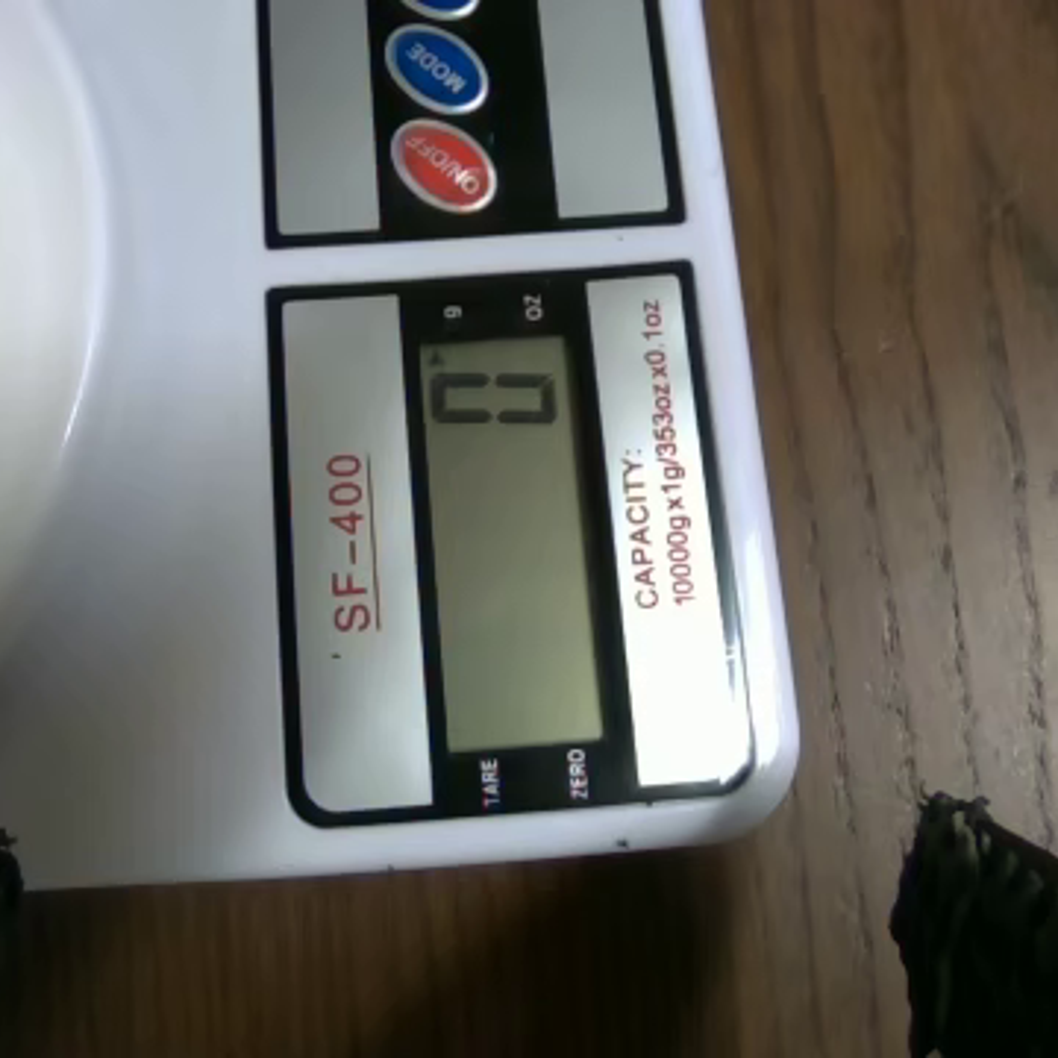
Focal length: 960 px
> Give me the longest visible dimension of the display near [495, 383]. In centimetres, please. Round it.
5 cm
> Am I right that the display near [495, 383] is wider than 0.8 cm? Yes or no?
Yes
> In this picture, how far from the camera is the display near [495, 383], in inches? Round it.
5 in
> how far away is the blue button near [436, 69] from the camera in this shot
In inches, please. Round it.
5 in
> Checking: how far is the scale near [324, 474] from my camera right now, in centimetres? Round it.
12 cm
